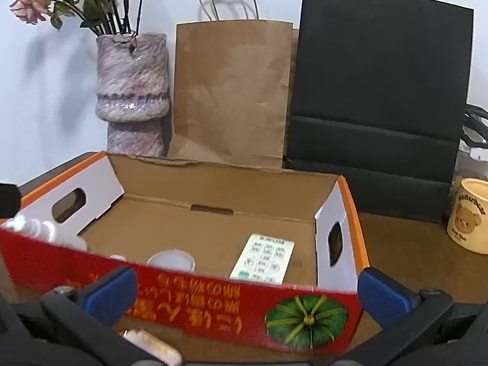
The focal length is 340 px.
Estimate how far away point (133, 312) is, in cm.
24.9
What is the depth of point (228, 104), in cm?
52.2
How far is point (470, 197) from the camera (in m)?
0.378
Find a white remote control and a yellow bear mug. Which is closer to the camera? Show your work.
White remote control: pixel (263, 258), depth ~ 32.1 cm
Yellow bear mug: pixel (484, 222), depth ~ 36.4 cm
Comparison: 32.1 < 36.4
Answer: white remote control
